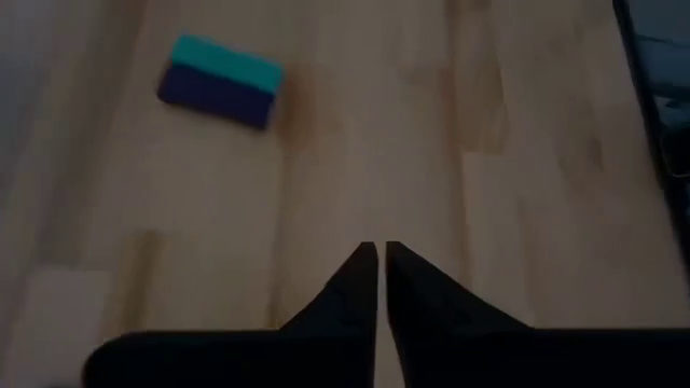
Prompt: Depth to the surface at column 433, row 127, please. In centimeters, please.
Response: 27.6 cm

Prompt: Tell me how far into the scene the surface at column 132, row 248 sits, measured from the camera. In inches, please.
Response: 8.1 in

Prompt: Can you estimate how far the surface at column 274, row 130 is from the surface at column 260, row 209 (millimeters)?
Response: 58 mm

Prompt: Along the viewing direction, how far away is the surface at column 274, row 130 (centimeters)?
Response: 24.8 cm

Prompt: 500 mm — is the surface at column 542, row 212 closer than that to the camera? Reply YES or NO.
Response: YES

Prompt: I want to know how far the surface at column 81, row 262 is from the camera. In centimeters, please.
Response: 19.9 cm

